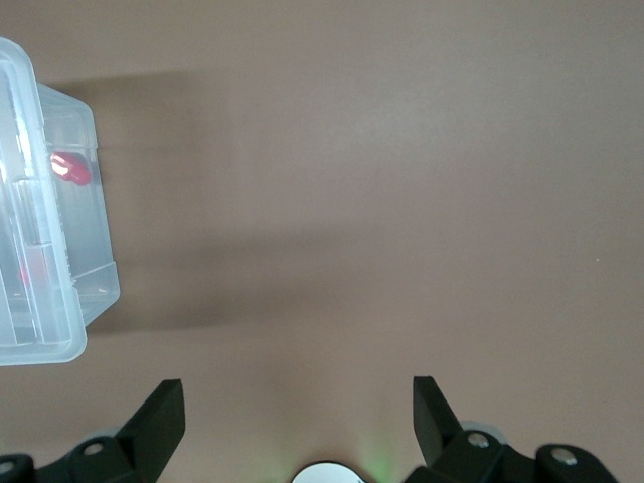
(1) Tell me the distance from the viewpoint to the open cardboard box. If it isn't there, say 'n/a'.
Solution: n/a
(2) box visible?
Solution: yes
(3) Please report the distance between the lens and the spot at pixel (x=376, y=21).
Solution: 22.7 in or so.
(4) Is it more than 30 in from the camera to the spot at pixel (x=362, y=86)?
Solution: no
